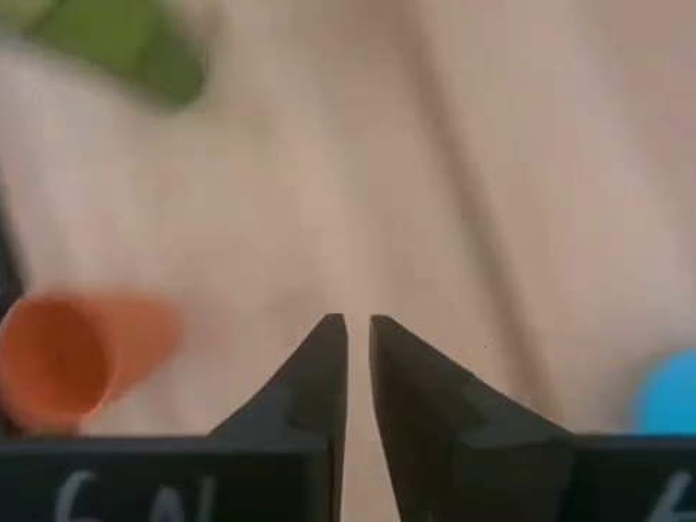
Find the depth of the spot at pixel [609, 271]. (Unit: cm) 28.5 centimeters
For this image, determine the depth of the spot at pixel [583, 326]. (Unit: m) 0.290 meters
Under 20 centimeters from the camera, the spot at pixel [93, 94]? No
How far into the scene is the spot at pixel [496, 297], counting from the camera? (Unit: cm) 31.2 centimeters
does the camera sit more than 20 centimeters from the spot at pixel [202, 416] Yes
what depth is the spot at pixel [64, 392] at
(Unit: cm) 27.4 centimeters
